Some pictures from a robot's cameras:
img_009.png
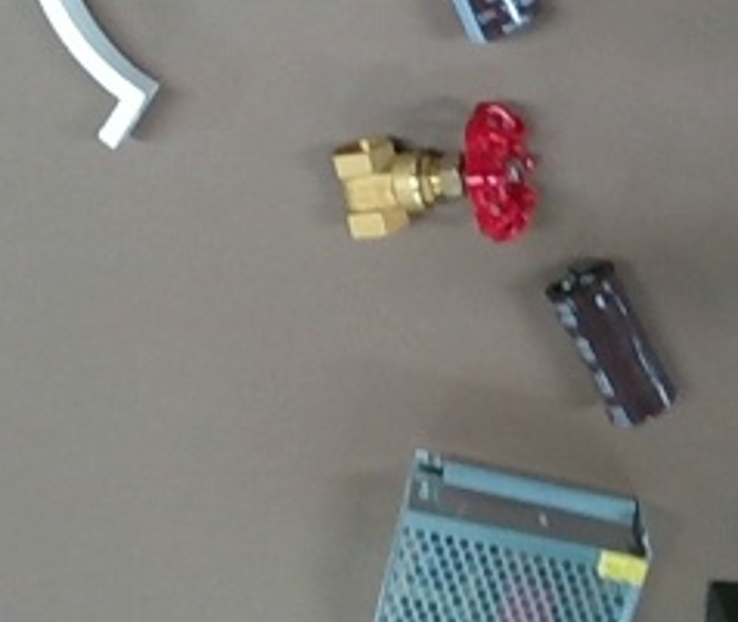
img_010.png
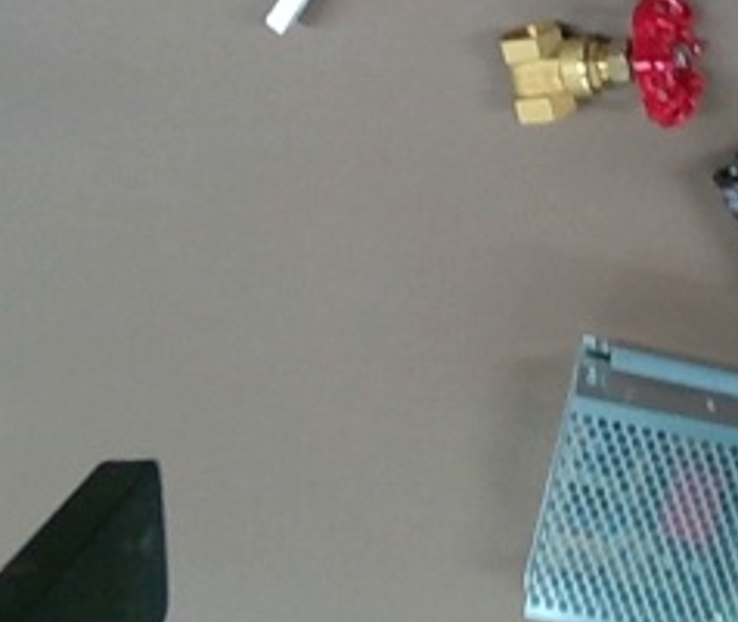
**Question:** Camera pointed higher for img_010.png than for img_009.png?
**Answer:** no

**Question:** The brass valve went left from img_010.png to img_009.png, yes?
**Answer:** yes

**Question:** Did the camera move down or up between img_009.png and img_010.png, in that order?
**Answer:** down

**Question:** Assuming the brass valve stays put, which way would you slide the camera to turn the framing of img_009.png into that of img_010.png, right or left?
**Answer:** left

